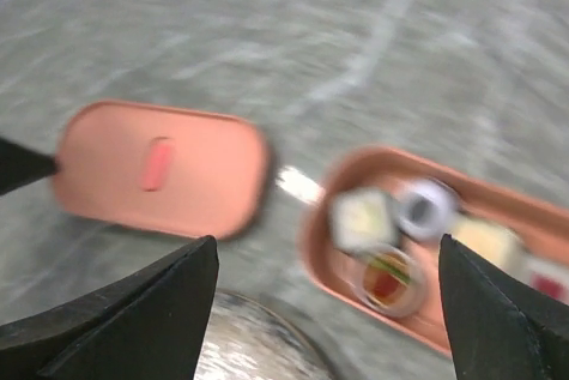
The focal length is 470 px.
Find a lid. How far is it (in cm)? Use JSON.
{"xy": [145, 167], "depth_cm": 38.9}
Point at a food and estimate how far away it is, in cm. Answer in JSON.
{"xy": [363, 224], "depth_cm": 31.4}
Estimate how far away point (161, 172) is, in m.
0.386
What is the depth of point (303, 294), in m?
0.340
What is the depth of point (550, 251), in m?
0.294
